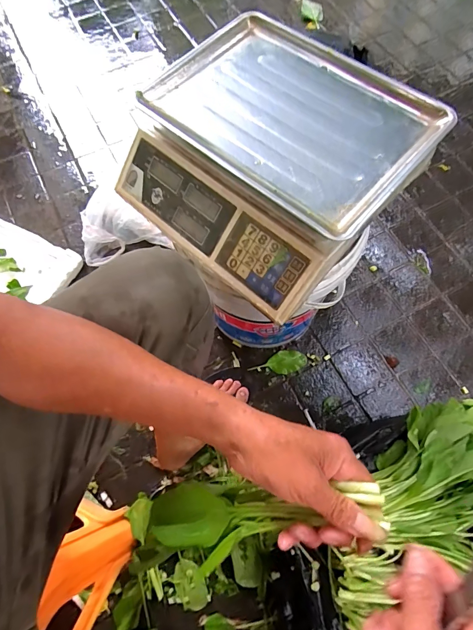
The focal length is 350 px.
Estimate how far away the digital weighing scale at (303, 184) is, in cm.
46.1
